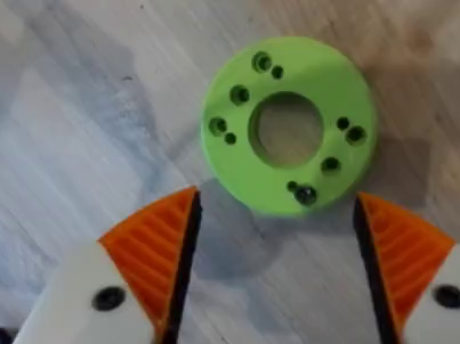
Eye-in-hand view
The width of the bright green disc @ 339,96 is 8.5 cm.
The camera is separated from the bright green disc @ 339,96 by 19.7 cm.
